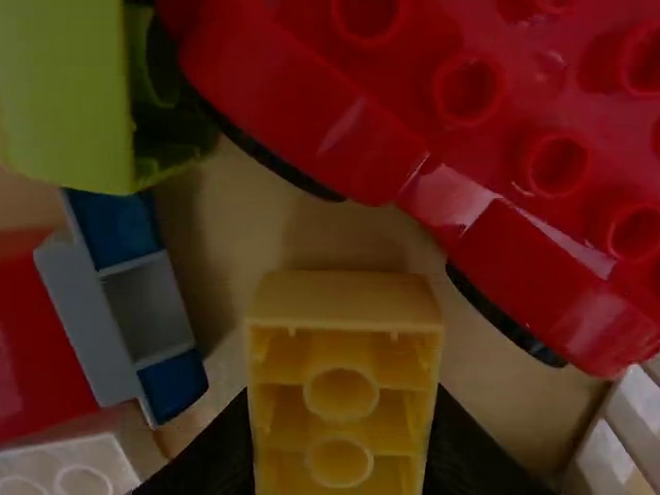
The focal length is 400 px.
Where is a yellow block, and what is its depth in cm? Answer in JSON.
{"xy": [340, 413], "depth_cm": 6.8}
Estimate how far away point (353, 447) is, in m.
0.07
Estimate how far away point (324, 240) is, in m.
0.08
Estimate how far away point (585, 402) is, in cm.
9.7
